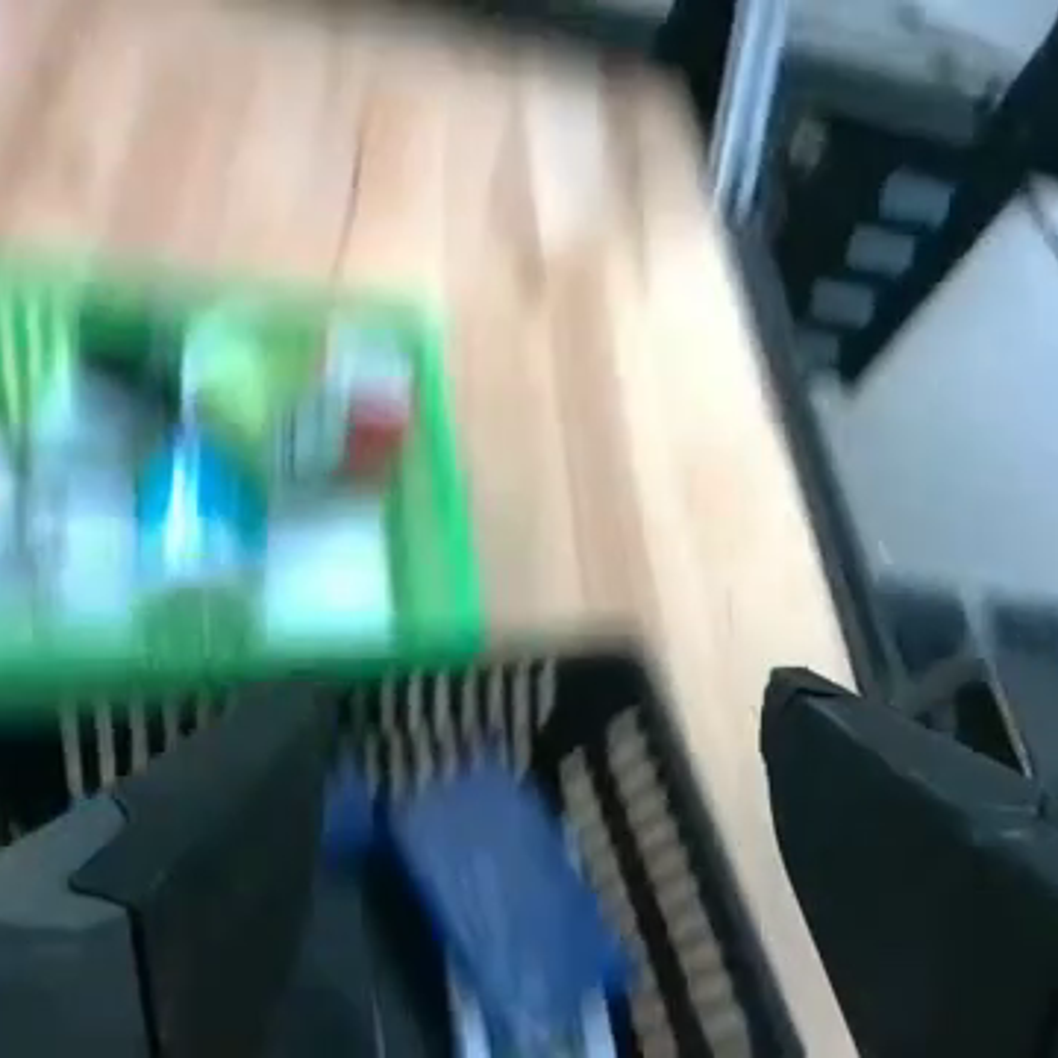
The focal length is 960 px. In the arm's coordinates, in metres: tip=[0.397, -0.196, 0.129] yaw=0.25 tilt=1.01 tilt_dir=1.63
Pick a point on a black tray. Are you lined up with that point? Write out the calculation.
Black tray: pixel (577, 715)
Spot straight below the gripper: (361, 941)
Offset right in the picture ≈ 0.051 m
Offset up in the picture ≈ 0.056 m
Picture right, in the arm's axes = (cos(yaw), sin(yaw)) = (cos(0.25), sin(0.25)) = (0.969, 0.247)
Picture up, in the arm's axes = (-sin(yaw), cos(yaw)) = (-0.247, 0.969)
Move = offset right · picture right + offset up · picture up = 0.051 · (0.969, 0.247) + 0.056 · (-0.247, 0.969) = (0.036, 0.067) m
Target = tip + move = (0.397, -0.196) + (0.036, 0.067) = (0.433, -0.129) m
Length of the move = √(0.036² + 0.067²) = 0.076 m
Lined up (within 0.02 m)? 0.076 ≥ 0.02, so no
